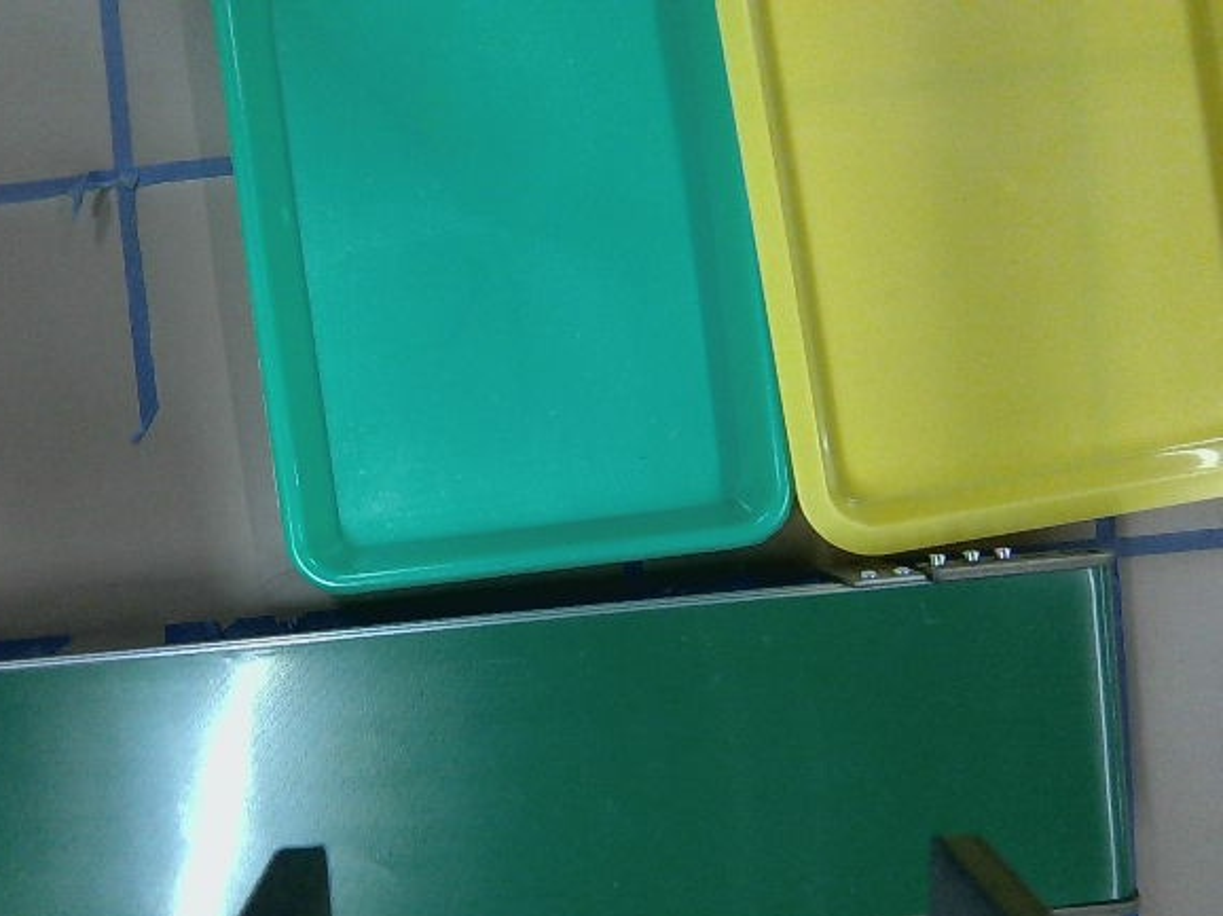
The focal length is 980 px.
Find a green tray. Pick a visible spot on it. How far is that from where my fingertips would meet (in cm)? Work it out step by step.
Where the fingertips would meet: pixel (622, 862), depth ≈ 16.0 cm
Green tray: pixel (510, 318), depth ≈ 49.8 cm
Ahead = object depth − fingertip depth = 49.8 − 16.0 = 33.8 cm
Right of the fingertips ≈ -3.2 cm
Down from the fingertips ≈ -15.4 cm
Straight-line distance = √(ahead² + right² + down²) = √(33.8² + (-3.2)² + (-15.4)²) = 37.3 cm
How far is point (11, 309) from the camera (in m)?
0.514
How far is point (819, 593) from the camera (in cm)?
43.2
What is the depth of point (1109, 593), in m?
0.432
